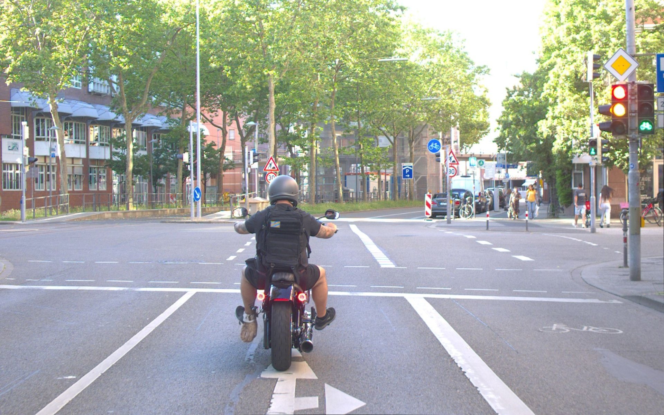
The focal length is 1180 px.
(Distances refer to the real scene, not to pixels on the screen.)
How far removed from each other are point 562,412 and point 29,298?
9590 millimetres

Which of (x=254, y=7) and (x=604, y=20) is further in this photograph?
(x=254, y=7)

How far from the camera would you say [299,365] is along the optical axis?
9.68 m

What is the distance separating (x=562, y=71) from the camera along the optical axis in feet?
158

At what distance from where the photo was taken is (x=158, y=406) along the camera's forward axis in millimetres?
8186

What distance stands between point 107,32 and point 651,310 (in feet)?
167

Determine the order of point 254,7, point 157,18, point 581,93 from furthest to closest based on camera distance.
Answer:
1. point 157,18
2. point 254,7
3. point 581,93

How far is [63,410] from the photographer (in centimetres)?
806

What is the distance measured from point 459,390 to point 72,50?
54470mm

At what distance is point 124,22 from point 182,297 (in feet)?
180

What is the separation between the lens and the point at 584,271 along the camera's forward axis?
813 inches

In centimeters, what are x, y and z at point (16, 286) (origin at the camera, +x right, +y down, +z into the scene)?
(-468, 123, 1771)

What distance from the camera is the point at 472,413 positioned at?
802cm

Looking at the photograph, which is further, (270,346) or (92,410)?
(270,346)

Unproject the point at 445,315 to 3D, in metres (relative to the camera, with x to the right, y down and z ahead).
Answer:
(1.35, 1.31, 13.82)

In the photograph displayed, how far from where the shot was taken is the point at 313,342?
942cm

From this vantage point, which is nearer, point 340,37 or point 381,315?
point 381,315

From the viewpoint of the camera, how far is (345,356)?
417 inches

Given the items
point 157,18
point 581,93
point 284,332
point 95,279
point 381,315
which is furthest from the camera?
point 157,18

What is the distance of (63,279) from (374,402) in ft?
37.7

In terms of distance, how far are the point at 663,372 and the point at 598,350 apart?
126 centimetres

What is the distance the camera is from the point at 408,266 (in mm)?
21689

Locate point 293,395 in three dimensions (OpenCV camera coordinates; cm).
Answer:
(-27, 139, 863)
